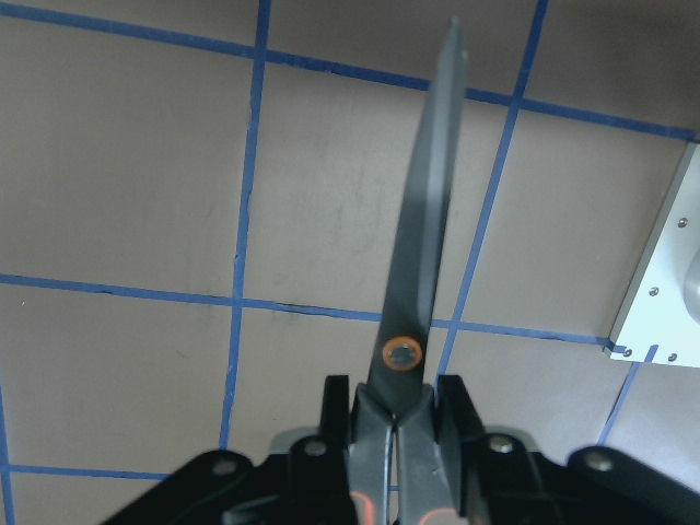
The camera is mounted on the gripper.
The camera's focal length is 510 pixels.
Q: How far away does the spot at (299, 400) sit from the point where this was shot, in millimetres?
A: Close to 558 mm.
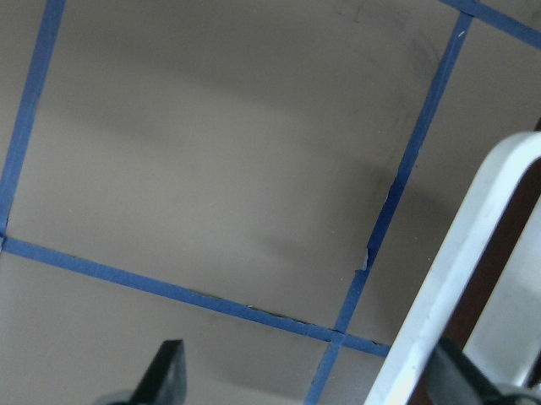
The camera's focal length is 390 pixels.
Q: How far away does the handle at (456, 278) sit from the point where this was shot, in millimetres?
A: Close to 137 mm.
